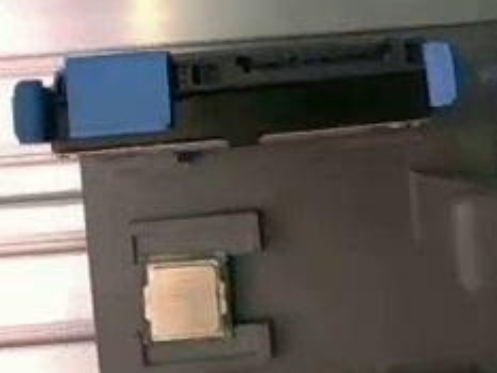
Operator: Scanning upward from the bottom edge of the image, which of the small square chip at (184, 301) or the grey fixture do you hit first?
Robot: the small square chip
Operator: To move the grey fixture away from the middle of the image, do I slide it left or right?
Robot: right
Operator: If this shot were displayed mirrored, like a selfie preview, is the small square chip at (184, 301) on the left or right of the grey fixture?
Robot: right
